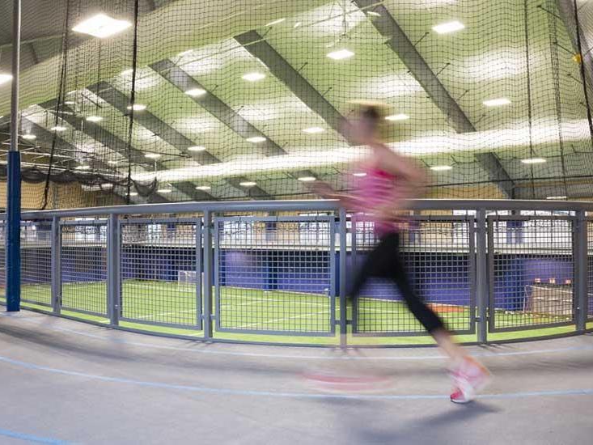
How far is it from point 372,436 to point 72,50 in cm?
1012

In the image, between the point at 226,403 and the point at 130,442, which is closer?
the point at 130,442

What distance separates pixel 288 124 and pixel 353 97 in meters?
2.95

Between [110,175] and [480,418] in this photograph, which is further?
[110,175]

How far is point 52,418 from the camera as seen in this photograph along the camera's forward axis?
286 cm

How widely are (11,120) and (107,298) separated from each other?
10.7 ft

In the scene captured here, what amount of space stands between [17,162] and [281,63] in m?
11.2

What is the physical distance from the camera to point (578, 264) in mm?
5310

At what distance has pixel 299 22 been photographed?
14.5 m

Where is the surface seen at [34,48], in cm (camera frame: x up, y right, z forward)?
(367, -551, 1078)

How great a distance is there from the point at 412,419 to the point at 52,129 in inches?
991

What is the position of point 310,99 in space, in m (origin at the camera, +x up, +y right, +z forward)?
(4.27, 0.46, 18.22)

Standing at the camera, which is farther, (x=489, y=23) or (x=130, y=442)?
(x=489, y=23)

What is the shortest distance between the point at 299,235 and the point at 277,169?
592 inches

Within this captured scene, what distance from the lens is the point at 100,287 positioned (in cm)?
579

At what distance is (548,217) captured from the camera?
514 centimetres

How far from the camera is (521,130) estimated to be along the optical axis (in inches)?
636

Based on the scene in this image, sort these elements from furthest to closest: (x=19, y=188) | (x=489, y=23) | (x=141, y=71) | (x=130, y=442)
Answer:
1. (x=141, y=71)
2. (x=489, y=23)
3. (x=19, y=188)
4. (x=130, y=442)

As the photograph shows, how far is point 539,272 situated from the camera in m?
5.15

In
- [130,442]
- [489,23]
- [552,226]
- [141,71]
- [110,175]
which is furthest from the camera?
[110,175]

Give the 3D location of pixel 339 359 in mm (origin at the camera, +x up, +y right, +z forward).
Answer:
(-1122, 348, 4325)

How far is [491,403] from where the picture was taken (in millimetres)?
3207

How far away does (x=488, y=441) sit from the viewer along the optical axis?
2.64 meters
